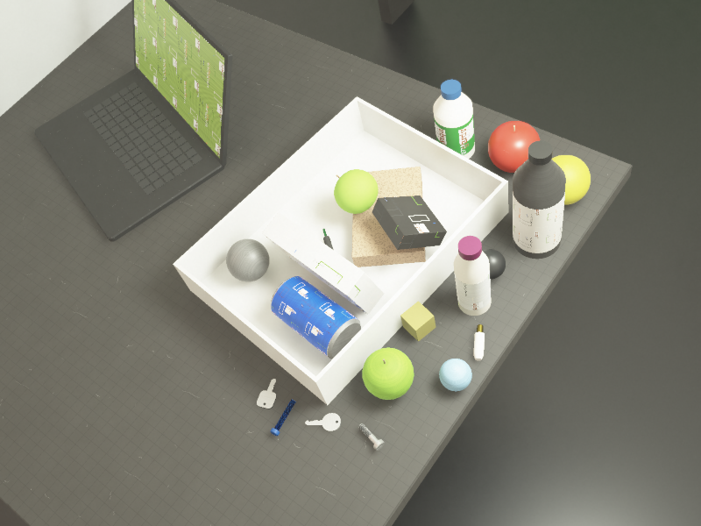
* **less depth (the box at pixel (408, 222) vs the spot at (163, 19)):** the box at pixel (408, 222)
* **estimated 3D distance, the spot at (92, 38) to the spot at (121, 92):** 0.21 m
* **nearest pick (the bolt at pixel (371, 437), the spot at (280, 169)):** the bolt at pixel (371, 437)
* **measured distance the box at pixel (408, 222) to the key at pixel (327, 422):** 0.30 m
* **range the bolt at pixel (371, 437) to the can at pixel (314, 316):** 0.18 m
